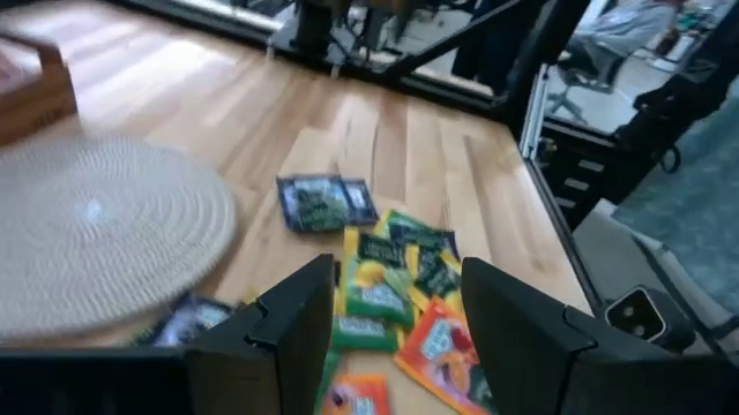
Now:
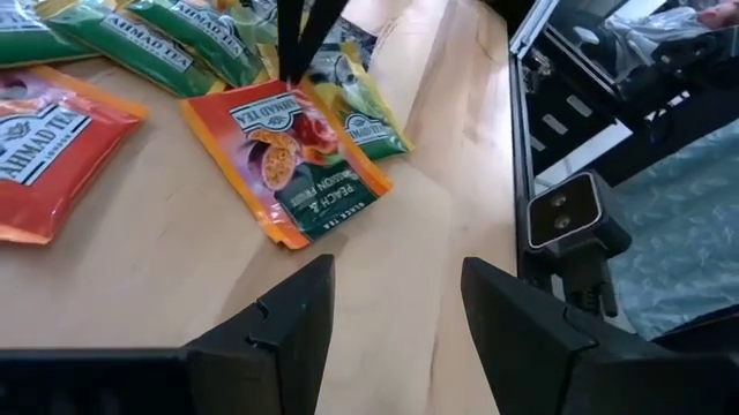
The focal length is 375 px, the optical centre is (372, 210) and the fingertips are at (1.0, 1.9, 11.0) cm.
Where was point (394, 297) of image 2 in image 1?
out of view
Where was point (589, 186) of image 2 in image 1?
[646, 300]
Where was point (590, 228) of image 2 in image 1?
[663, 337]
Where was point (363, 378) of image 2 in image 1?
out of view
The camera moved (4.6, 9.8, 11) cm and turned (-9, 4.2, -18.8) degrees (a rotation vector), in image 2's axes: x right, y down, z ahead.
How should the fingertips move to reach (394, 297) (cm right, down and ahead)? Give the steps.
Same point in image 1: out of view, so can't triangulate
Depth by eye ≈ 15.6 cm
Right of the camera = (x - centre x) * depth / focal length = (394 - 372) * 15.6 / 375 = 0.9 cm
Down from the camera = (y - centre y) * depth / focal length = (297 - 210) * 15.6 / 375 = 3.6 cm
Offset = (right, down, depth) - fingertips = (0.9, 3.6, 15.6) - (1.0, 1.9, 11.0) = (-0.1, 1.7, 4.6) cm
Between the fingers? no
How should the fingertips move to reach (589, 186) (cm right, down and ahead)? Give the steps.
Same point in image 1: (646, 300)
Lens distortion: small
Without the rotation = (646, 300) rotated by (9, -4.2, 18.8) degrees = (566, 309)
Shift in y = 309 - 186 = 123 px
Pixels from centre = 309 - 210 = 99 px
Depth = (focal length * move down - pixels from centre * move ahead) / shift = (375 * 9.8 - 99 * 11) / 123 = (3675 - 1089) / 123 = 2586 / 123 = 21.0 cm
Right of the camera ≈ 12.3 cm
Down from the camera ≈ -1.4 cm
Offset = (right, down, depth) - fingertips = (12.3, -1.4, 21.0) - (1.0, 1.9, 11.0) = (11.3, -3.3, 10.0) cm
Between the fingers? no
